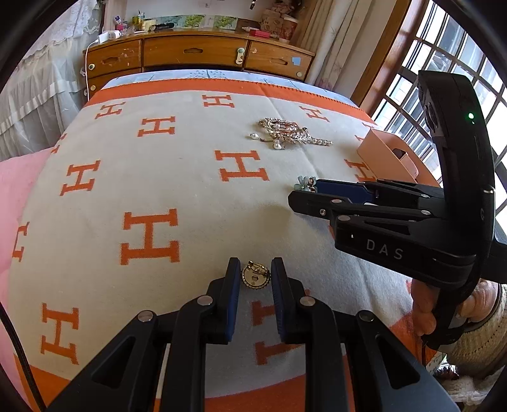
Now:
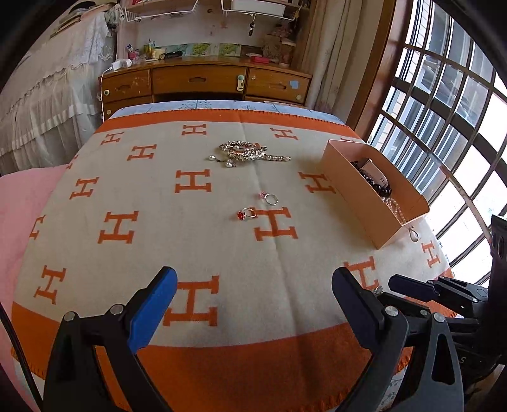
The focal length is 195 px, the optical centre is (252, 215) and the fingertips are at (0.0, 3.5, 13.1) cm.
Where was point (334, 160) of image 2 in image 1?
[377, 151]
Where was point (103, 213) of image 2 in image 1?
[117, 215]
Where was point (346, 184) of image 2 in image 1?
[390, 176]
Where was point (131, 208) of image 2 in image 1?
[161, 205]
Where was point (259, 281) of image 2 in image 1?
[346, 287]
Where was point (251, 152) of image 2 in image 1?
[299, 133]
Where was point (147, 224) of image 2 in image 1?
[197, 229]
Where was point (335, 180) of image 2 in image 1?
[375, 170]
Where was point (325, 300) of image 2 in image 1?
[394, 296]
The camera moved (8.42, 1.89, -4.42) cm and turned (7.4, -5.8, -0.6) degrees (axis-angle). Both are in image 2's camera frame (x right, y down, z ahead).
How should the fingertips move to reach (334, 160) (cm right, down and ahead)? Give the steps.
Same point in image 1: (377, 151)
Lens distortion: too large to triangulate
Depth by eye ~ 26.4 cm
Right of the camera ~ 12.2 cm
Down from the camera ~ -8.2 cm
Offset = (right, down, depth) - fingertips = (12.2, -8.2, 26.4) - (0.0, 3.5, 13.1) = (12.2, -11.7, 13.3) cm
Would the fingertips close on that exact spot? no
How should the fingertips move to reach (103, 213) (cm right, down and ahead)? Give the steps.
Same point in image 1: (117, 215)
Lens distortion: too large to triangulate
Depth by eye ~ 18.4 cm
Right of the camera ~ -17.9 cm
Down from the camera ~ -0.2 cm
Offset = (right, down, depth) - fingertips = (-17.9, -0.2, 18.4) - (0.0, 3.5, 13.1) = (-17.9, -3.7, 5.3) cm
Would the fingertips close on that exact spot? no
